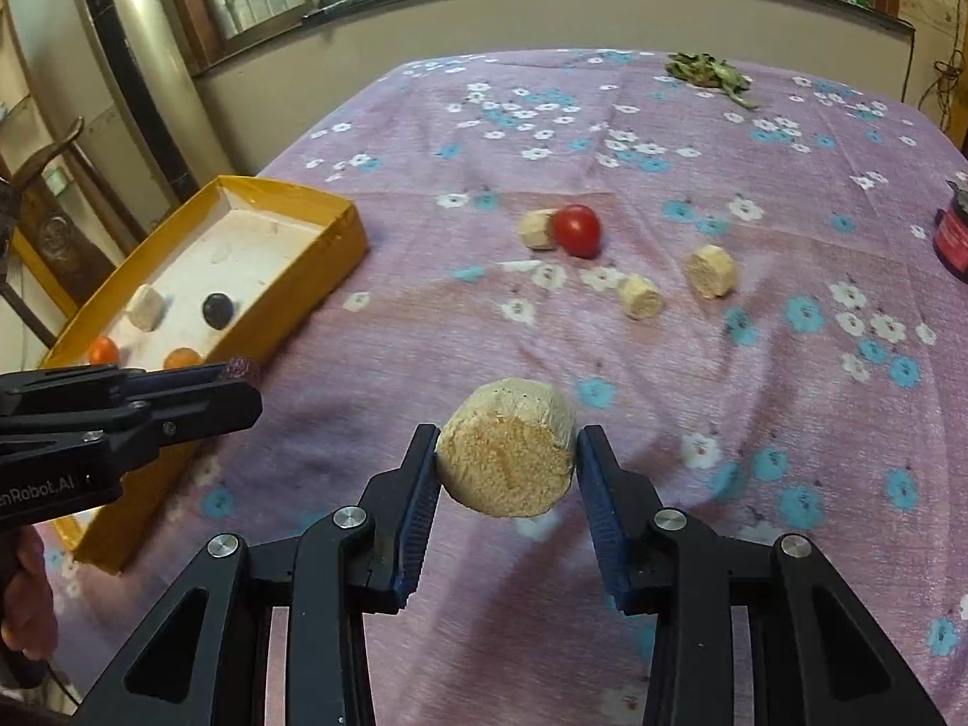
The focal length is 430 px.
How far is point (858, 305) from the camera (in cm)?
19.9
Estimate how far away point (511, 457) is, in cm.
10.3
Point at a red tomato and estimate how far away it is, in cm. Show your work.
Location: (576, 227)
Endpoints: (577, 204), (577, 256)
Size in the image = 256 - 204 = 52 px
Actual size ≈ 3.1 cm
Distance = focal length * actual size / size in the image = 430 * 3.1 / 52 = 25.6 cm
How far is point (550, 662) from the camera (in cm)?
12.4
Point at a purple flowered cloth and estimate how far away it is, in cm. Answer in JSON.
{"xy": [843, 402], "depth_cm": 16.5}
